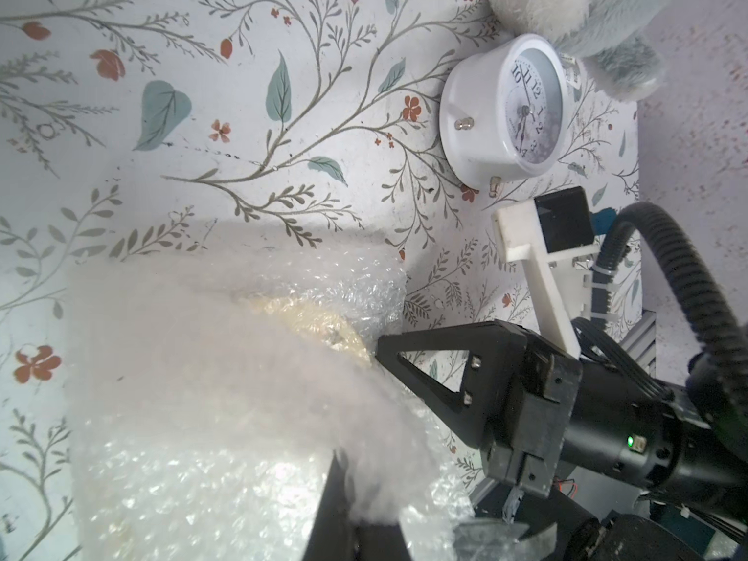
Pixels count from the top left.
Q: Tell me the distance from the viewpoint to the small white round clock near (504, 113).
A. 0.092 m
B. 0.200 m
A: B.
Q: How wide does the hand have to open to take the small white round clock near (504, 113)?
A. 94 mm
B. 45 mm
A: A.
